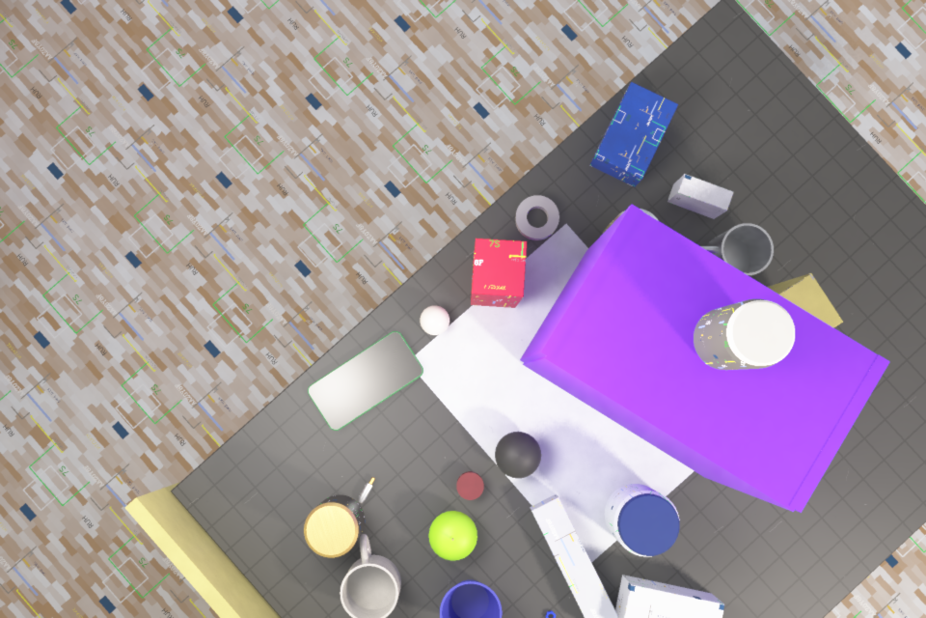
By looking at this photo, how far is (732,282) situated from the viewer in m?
1.173

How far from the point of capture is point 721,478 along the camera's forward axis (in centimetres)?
135.8

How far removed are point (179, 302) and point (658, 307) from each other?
1.606 m

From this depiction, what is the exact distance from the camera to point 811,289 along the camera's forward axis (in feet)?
4.573

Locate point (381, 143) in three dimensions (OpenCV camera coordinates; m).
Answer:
(-0.192, -0.390, 2.546)

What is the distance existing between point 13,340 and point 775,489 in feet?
6.353

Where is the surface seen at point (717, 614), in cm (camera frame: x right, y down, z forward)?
(35.0, 42.0, 148.7)

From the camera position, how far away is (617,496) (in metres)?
1.519

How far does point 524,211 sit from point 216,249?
115.6cm

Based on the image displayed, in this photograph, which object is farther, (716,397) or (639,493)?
(639,493)

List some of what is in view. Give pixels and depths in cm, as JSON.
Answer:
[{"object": "ball", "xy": [434, 320], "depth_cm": 154.7}, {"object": "phone", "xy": [366, 380], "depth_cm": 157.6}]

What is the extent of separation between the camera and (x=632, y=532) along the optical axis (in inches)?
57.04

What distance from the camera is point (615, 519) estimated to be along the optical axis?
4.816 ft

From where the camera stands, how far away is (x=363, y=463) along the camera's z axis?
1.577 metres

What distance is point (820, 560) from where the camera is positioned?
5.149ft

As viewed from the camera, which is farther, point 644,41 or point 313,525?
point 644,41

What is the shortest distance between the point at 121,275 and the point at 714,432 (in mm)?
1744

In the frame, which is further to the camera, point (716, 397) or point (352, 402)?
point (352, 402)
